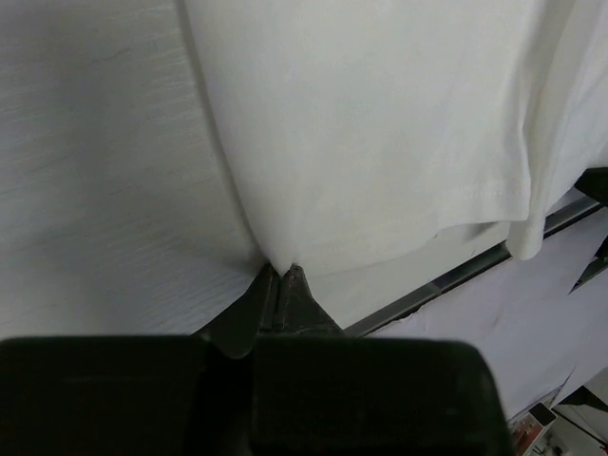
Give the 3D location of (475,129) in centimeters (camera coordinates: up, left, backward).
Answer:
(4.4, -7.7, -15.9)

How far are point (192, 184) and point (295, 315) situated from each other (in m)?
0.05

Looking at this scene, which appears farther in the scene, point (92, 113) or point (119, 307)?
point (119, 307)

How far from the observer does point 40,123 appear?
85 millimetres

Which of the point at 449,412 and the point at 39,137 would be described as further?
the point at 39,137

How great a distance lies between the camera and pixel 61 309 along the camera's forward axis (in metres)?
0.11

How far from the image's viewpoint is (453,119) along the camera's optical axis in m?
0.15

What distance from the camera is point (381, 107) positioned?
129 millimetres

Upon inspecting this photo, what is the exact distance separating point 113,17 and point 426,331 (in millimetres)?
226

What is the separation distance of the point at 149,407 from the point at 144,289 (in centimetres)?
10.0

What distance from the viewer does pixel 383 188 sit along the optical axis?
152 mm

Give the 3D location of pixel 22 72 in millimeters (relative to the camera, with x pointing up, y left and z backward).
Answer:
(34, 58, -78)

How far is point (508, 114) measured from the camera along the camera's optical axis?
163 millimetres

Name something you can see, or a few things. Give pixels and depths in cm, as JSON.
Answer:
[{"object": "shirt", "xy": [380, 123], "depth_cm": 13.2}]

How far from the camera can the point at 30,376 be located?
3.2 cm

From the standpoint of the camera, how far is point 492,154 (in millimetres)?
172

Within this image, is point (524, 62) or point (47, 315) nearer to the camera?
point (47, 315)

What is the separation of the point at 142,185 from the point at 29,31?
1.63 inches
